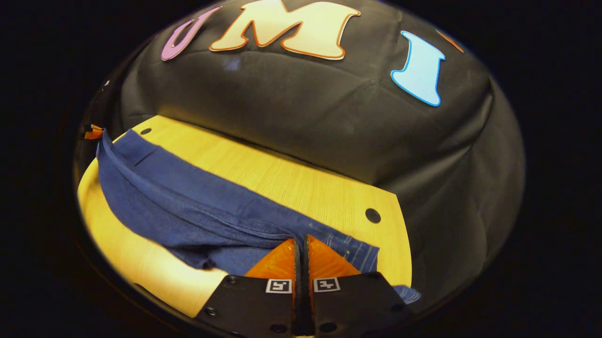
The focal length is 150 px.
Tell me which of the surface at (400, 258) and the surface at (219, 136) sits nearer to the lens. Answer in JSON. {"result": "surface at (400, 258)"}
Give me the range from the camera to the surface at (354, 114). I need it in cm. Answer in JSON. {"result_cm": 32.2}
Given 20 centimeters, is the surface at (340, 74) nearer the camera than that? Answer in JSON. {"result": false}
Am I right that the surface at (366, 122) is closer to the camera than the surface at (281, 162), or not? Answer in JSON. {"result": true}
i need the depth for the surface at (395, 172)
I need it in cm. Answer in JSON. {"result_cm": 42.7}
How far do you reckon the surface at (354, 114) is from the surface at (281, 162)? I need it in cm. Answer in JSON. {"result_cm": 25.0}
Could you tell me how far apart the surface at (400, 258) and the surface at (395, 172) really are? I need it in cm. Answer in JSON. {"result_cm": 30.5}
